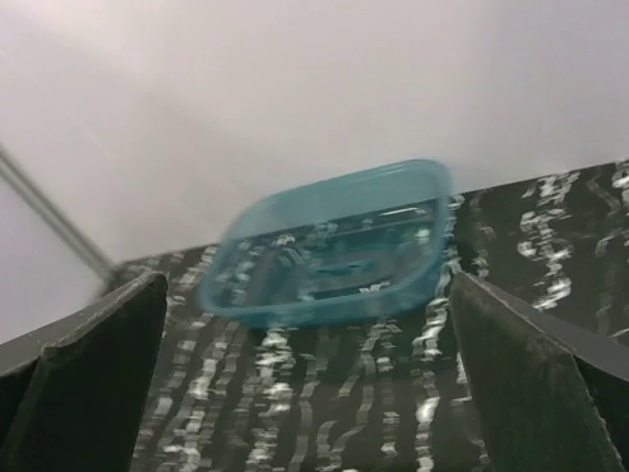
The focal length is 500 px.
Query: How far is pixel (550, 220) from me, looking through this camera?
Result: Seen from the camera, pixel (550, 220) lies at a depth of 613 millimeters.
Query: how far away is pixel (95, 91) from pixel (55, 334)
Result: The 3D distance between pixel (55, 334) and pixel (95, 91) comes to 764 millimeters.
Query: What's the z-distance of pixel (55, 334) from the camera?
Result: Pixel (55, 334) has a depth from the camera of 97 millimeters.
